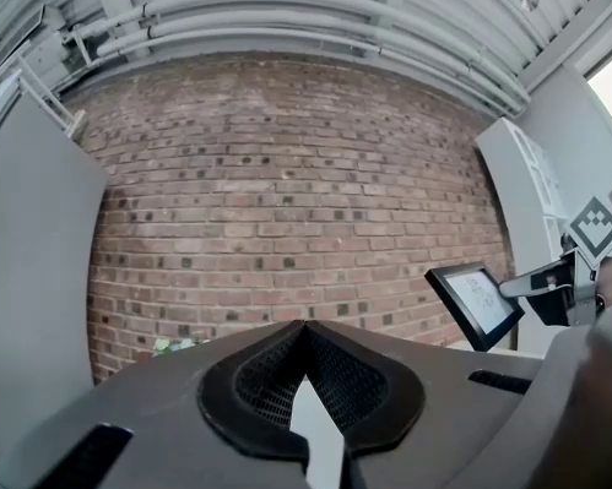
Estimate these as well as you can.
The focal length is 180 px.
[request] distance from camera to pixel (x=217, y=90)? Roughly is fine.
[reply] 73 cm
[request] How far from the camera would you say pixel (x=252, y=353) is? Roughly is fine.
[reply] 7 cm
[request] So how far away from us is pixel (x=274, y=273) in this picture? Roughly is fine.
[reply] 62 cm
